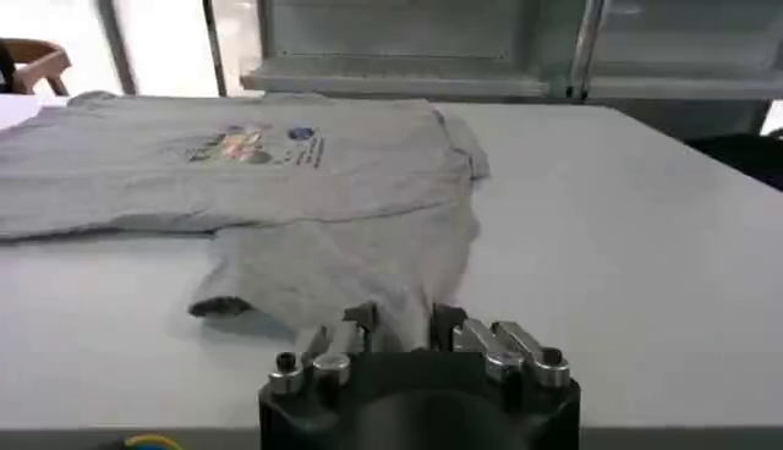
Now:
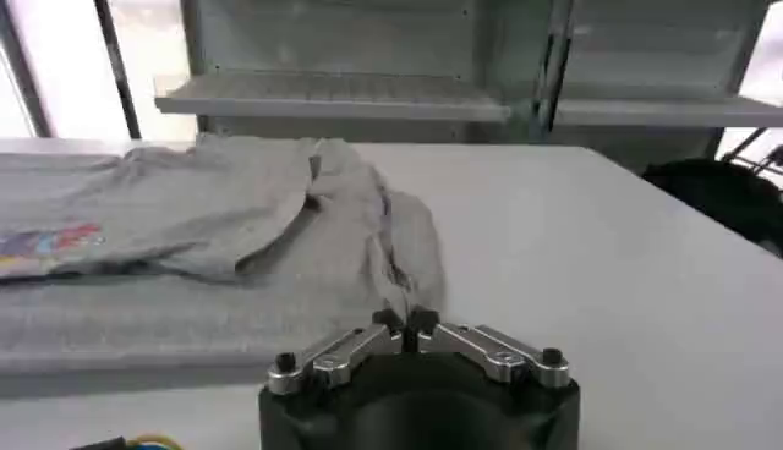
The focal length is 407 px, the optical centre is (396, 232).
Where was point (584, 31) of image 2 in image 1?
[624, 11]
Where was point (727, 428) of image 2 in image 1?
[654, 235]
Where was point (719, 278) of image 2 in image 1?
[685, 179]
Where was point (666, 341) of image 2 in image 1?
[630, 203]
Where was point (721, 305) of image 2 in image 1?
[678, 190]
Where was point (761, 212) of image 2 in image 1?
out of view
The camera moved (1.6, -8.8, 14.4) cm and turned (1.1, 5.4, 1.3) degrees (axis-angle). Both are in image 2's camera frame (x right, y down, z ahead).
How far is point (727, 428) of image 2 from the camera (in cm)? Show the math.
Match in image 1: (654, 235)
Lens distortion: small
With the camera's turn undone = (654, 235) rotated by (-1.1, -5.4, -1.3) degrees = (603, 237)
Disparity in y = 237 - 428 = -191 px
Pixels from centre = 237 - 232 = 5 px
Depth = (focal length * move down - pixels from centre * move ahead) / disparity = (407 * (-8.8) - 5 * 14.4) / (-191) = (-3581.6 - 72) / (-191) = -3653.6 / (-191) = 19.1 cm
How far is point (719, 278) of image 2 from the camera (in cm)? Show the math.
Match in image 1: (685, 179)
Lens distortion: small
With the camera's turn undone = (685, 179) rotated by (-1.1, -5.4, -1.3) degrees = (629, 184)
Disparity in y = 184 - 278 = -94 px
Pixels from centre = 184 - 232 = -48 px
Depth = (focal length * move down - pixels from centre * move ahead) / disparity = (407 * (-8.8) - (-48) * 14.4) / (-94) = (-3581.6 - (-691.2)) / (-94) = -2890.4 / (-94) = 30.7 cm
